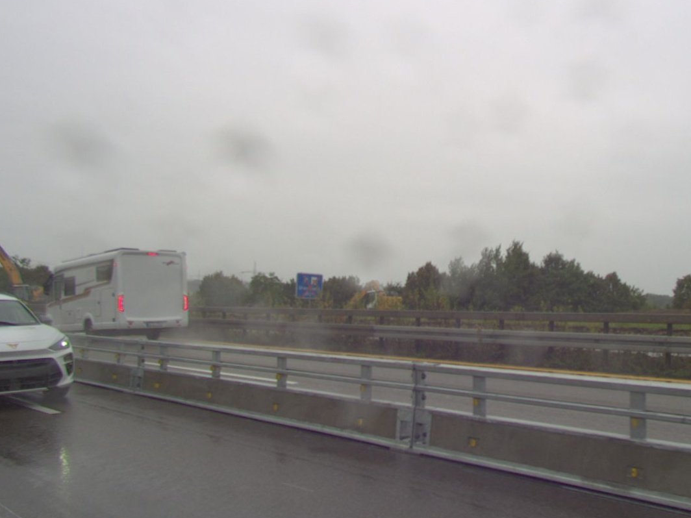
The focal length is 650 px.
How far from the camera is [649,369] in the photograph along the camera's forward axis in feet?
37.0

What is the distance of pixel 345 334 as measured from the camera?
1812 centimetres

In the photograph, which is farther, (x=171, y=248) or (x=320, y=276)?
(x=320, y=276)

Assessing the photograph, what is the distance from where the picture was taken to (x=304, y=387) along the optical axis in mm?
10853

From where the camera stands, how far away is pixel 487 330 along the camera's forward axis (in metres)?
14.5

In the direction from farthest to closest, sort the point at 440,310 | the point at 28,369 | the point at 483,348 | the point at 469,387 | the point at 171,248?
the point at 171,248, the point at 440,310, the point at 483,348, the point at 28,369, the point at 469,387

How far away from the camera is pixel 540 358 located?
44.3ft

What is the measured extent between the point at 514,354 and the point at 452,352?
2083 mm

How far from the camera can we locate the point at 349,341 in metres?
18.1

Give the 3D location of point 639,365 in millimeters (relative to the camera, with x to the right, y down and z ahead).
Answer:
(5550, 1953, 11586)

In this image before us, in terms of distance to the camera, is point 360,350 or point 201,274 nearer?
point 360,350

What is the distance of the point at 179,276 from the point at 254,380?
9.11m

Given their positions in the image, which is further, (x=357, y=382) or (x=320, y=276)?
(x=320, y=276)

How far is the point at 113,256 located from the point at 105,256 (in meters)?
0.87

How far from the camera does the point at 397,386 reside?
1056 centimetres

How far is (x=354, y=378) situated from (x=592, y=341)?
193 inches

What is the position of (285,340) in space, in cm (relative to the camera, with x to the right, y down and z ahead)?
(-184, 252, 2083)

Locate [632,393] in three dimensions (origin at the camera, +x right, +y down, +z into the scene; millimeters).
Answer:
(4341, 1977, 9275)

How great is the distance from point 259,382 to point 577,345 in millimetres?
6357

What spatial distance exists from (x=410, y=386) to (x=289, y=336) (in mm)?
11245

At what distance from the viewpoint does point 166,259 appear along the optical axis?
20.0 m

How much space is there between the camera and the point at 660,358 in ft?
38.7

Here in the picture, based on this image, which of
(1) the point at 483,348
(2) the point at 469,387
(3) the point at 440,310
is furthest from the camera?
(3) the point at 440,310
